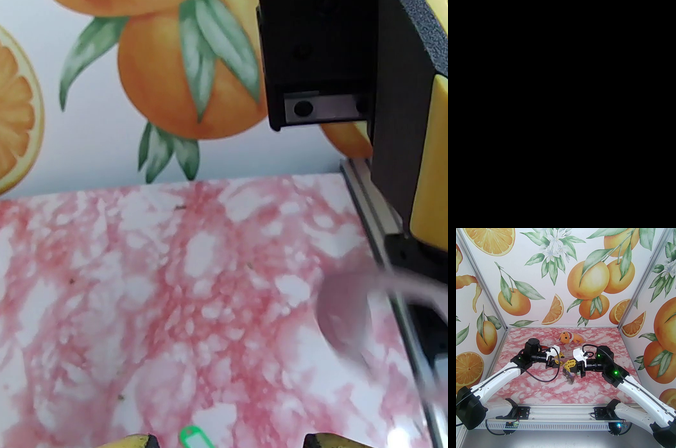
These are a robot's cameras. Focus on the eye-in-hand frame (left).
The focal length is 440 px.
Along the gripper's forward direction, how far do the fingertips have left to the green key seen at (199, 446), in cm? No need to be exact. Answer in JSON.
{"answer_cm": 17}
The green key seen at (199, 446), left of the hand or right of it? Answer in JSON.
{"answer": "left"}
